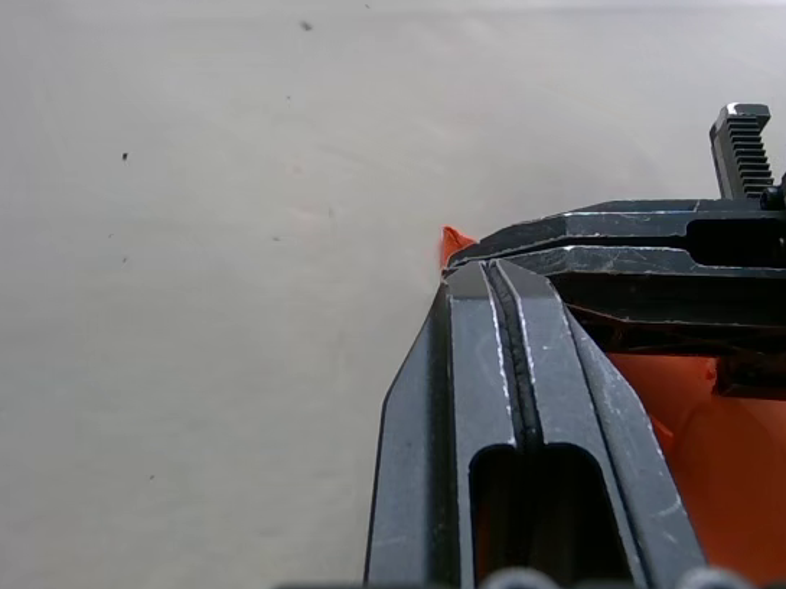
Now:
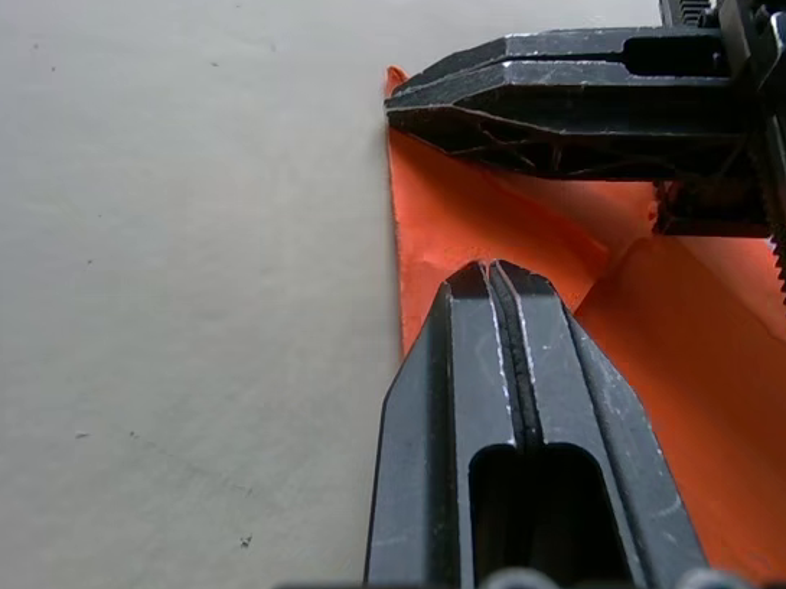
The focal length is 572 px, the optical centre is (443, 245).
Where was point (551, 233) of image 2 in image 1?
hidden
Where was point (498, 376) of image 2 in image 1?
on the gripper
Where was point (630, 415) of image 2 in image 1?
on the gripper
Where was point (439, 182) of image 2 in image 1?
hidden
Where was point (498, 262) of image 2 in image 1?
on the gripper
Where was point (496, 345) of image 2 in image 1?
on the gripper
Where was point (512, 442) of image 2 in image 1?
on the gripper
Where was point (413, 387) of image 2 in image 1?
on the gripper
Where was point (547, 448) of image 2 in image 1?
on the gripper
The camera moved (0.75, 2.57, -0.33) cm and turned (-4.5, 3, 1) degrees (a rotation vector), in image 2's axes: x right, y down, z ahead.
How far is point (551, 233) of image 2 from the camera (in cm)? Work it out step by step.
In image 1: hidden, so can't triangulate
Depth ~ 12.6 cm
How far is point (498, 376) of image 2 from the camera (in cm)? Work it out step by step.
In image 1: it moves with the camera, so can't triangulate
Depth ~ 6.6 cm
